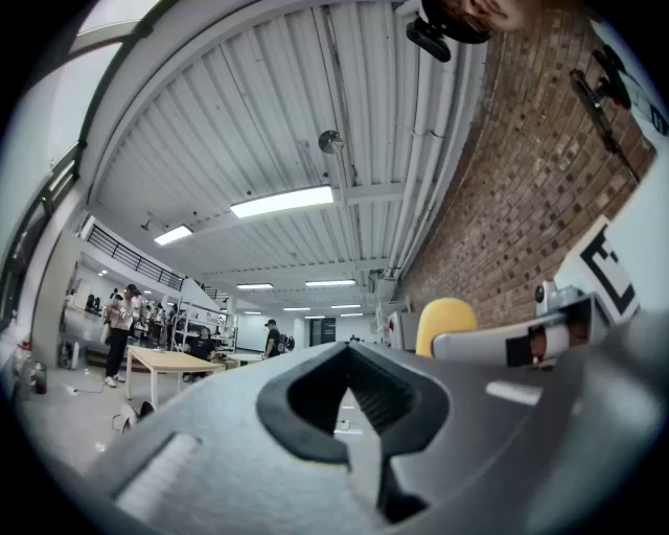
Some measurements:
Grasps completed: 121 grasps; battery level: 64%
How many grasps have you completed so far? I have completed 121 grasps so far.
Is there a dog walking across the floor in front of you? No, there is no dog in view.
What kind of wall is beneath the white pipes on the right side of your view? a brick wall
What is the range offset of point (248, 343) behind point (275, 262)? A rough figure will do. The range offset of point (248, 343) beyond point (275, 262) is 1.4 meters.
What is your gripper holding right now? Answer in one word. Nothing
